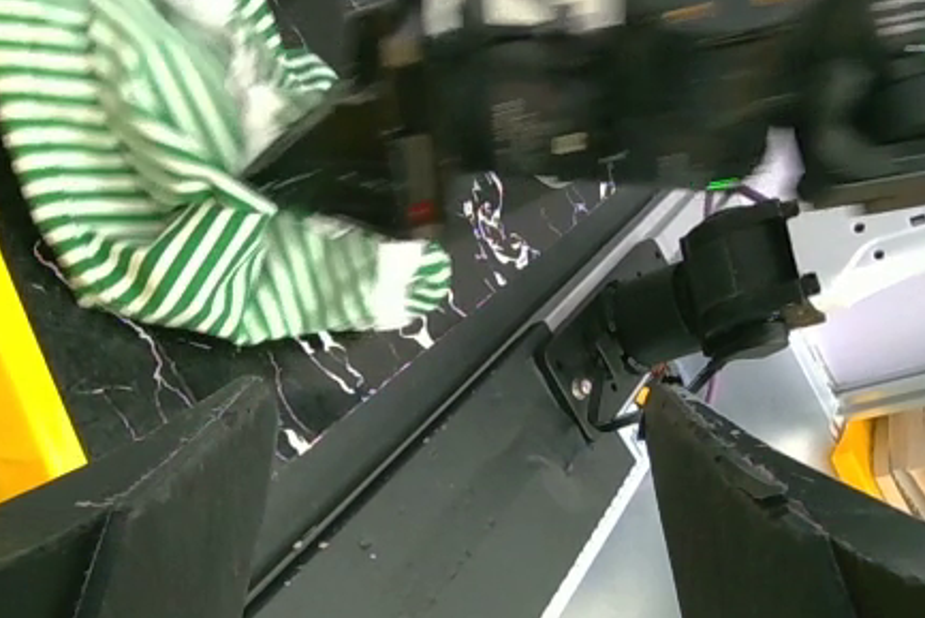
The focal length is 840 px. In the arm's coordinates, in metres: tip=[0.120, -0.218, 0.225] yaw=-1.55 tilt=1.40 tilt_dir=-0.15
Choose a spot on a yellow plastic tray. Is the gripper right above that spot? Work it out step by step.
Yellow plastic tray: pixel (24, 443)
Spot straight below the gripper: (28, 546)
Gap right in the image ≈ -0.025 m
Gap up in the image ≈ 0.022 m
Image right, in the arm's axes = (cos(yaw), sin(yaw)) = (cos(-1.55), sin(-1.55)) = (0.021, -1.000)
Image up, in the arm's axes = (-sin(yaw), cos(yaw)) = (1.000, 0.021)
Move = gap right × image right + gap up × image up = -0.025 × (0.021, -1.000) + 0.022 × (1.000, 0.021) = (0.021, 0.025) m
Target = tip + move = (0.120, -0.218) + (0.021, 0.025) = (0.141, -0.193) m
Distance to move = √(0.021² + 0.025²) = 0.033 m
Lined up (within 0.02 m)? 0.033 ≥ 0.02, so no
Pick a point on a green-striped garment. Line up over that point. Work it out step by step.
Green-striped garment: pixel (142, 75)
Spot straight below the gripper: (28, 546)
Gap right in the image ≈ -0.016 m (measured parallel to the ground, though from here the point appears right of the landing spot)
Gap up in the image ≈ 0.169 m
Image right, in the arm's axes = (cos(yaw), sin(yaw)) = (cos(-1.55), sin(-1.55)) = (0.021, -1.000)
Image up, in the arm's axes = (-sin(yaw), cos(yaw)) = (1.000, 0.021)
Move = gap right × image right + gap up × image up = -0.016 × (0.021, -1.000) + 0.169 × (1.000, 0.021) = (0.169, 0.020) m
Target = tip + move = (0.120, -0.218) + (0.169, 0.020) = (0.289, -0.198) m
Distance to move = √(0.169² + 0.020²) = 0.170 m
Lined up already (within 0.02 m)? 0.170 ≥ 0.02, so no
